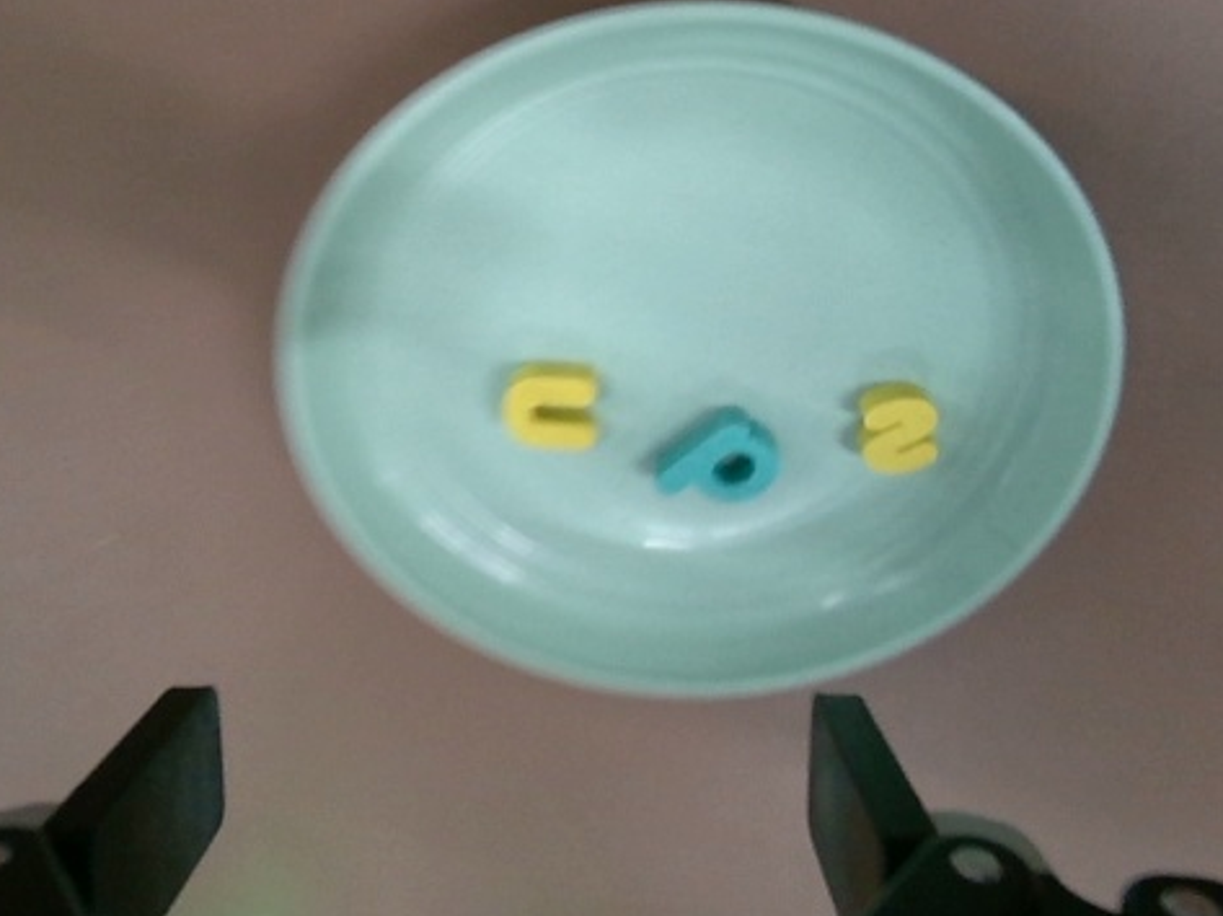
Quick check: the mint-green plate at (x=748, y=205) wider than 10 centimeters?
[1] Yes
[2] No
[1]
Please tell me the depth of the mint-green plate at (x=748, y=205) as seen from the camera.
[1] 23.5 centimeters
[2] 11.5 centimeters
[1]
